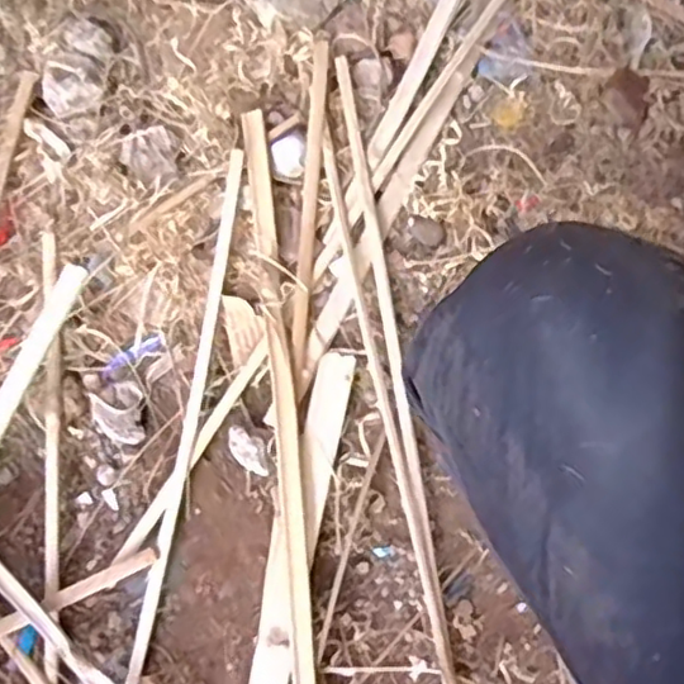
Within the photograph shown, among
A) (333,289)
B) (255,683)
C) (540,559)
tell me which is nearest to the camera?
(540,559)

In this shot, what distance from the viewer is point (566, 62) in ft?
2.79

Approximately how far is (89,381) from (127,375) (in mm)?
39

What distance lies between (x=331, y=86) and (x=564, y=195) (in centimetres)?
29.6

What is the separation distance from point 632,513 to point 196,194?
61.2cm

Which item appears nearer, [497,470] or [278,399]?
[497,470]

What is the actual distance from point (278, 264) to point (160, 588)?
1.133ft

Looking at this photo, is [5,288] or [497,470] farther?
[5,288]

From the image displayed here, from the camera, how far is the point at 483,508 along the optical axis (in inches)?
17.04

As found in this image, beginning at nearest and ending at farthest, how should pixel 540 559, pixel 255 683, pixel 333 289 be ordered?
1. pixel 540 559
2. pixel 255 683
3. pixel 333 289

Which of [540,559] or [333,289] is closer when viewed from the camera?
[540,559]

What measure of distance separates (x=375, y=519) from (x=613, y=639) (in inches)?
15.49

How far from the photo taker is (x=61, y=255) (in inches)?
33.16

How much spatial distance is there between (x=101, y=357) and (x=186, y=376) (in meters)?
0.10

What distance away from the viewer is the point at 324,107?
859mm

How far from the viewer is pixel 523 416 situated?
1.305ft

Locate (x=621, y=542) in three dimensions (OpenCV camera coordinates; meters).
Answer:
(0.139, 0.100, 0.367)

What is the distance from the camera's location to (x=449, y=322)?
0.45m

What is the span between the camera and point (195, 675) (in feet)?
2.46

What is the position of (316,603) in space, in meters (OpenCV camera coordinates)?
(-0.023, 0.249, 0.730)

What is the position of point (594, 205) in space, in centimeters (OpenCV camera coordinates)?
(28.1, -15.1, 81.3)

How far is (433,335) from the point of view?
0.46 meters

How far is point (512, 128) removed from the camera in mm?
849
